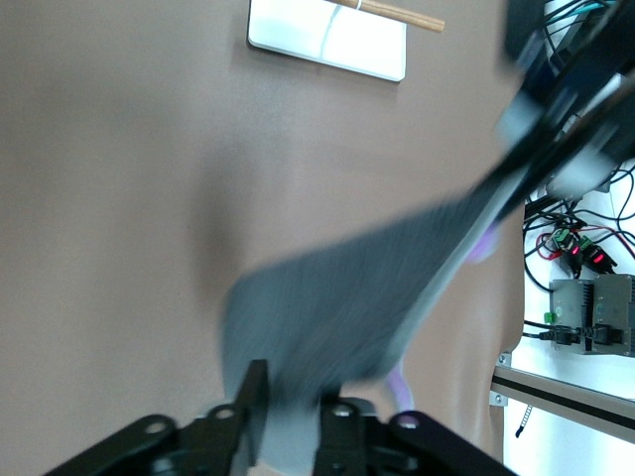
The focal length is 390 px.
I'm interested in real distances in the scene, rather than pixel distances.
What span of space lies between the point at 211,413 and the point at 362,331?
6.5 cm

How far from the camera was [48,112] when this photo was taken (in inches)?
17.36

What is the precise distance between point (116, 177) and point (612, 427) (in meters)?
0.620

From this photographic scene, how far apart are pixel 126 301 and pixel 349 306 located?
369mm

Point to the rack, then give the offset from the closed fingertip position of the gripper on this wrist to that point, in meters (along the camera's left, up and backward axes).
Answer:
(327, 38), offset (-0.022, 0.354, -0.393)

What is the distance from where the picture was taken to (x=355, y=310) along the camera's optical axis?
0.532 feet

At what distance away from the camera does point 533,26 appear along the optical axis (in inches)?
8.50

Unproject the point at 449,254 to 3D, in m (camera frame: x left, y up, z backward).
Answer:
(-0.055, -0.006, -0.163)

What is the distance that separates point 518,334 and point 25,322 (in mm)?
660

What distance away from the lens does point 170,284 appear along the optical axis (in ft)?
1.509

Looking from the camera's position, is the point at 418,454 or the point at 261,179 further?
the point at 261,179

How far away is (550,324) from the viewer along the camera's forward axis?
635mm

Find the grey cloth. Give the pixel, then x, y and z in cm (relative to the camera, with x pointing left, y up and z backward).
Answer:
[367, 297], at (-2.0, -2.5, -16.4)

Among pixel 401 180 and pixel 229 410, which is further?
pixel 401 180

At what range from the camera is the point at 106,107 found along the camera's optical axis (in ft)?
1.514

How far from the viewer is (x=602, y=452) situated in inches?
25.29

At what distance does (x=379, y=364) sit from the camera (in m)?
0.145

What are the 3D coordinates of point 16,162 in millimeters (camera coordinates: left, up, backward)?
(339, 87, -425)

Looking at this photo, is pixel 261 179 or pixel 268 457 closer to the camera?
pixel 268 457
